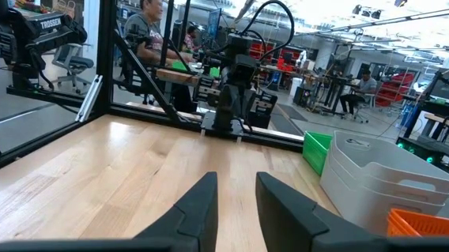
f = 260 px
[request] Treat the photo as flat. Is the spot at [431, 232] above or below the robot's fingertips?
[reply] below
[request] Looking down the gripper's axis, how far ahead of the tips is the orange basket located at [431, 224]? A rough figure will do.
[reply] about 23 cm
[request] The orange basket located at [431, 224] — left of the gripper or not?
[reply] no
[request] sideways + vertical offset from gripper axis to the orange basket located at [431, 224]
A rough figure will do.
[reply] right: 32 cm, down: 20 cm
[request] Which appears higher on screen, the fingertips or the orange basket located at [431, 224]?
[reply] the fingertips
